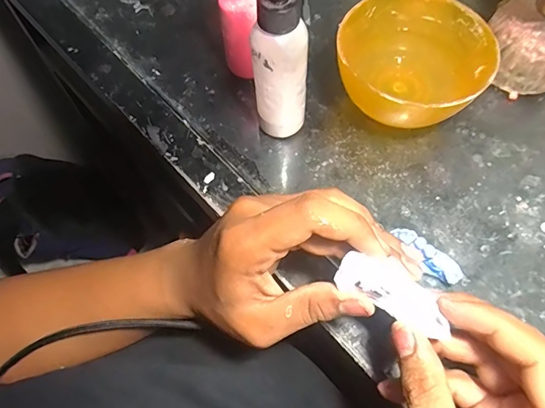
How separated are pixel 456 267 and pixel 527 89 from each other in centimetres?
17.1

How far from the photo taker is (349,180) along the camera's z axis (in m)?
0.335

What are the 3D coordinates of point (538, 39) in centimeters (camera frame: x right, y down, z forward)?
(19.8, -12.3, 32.7)

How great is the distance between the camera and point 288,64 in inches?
10.97

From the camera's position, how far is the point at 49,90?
89.8 centimetres

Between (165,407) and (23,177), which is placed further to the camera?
(23,177)

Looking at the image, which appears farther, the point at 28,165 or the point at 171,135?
the point at 28,165

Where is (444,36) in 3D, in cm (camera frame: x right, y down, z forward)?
(13.5, -13.2, 34.3)

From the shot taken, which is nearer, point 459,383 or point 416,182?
point 459,383

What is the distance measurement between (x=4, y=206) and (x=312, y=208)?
803mm

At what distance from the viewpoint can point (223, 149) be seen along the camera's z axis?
1.154 feet

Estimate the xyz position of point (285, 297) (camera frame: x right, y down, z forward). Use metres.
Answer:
(0.007, 0.053, 0.249)

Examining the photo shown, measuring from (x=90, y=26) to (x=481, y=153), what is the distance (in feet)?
1.208

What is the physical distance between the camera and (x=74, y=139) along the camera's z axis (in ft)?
3.268

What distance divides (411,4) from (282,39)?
0.443 ft

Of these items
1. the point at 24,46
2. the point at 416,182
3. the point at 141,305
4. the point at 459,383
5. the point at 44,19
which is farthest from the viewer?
the point at 24,46

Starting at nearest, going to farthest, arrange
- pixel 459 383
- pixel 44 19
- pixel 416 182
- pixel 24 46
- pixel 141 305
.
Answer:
pixel 459 383 → pixel 141 305 → pixel 416 182 → pixel 44 19 → pixel 24 46

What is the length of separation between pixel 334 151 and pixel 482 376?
0.183 m

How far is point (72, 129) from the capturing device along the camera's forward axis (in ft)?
3.192

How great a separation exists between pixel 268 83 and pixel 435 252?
16.0cm

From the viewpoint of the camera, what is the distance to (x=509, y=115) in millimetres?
361

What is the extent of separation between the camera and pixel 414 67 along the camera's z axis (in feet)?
1.153

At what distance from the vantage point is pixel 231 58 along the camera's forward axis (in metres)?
0.358
